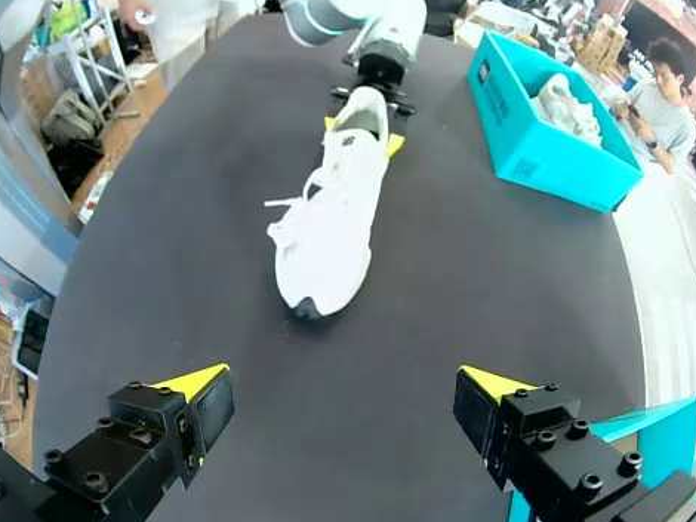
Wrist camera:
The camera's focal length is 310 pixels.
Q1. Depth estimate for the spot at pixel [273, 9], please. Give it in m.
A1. Roughly 1.538 m

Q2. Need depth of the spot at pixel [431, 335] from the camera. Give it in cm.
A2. Roughly 35.0 cm

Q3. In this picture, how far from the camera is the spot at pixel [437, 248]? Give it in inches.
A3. Roughly 15.9 in

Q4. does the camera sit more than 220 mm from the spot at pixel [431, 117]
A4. Yes

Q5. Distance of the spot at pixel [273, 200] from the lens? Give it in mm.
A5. Roughly 407 mm

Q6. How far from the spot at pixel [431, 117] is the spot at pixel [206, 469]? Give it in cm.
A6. Roughly 64.2 cm

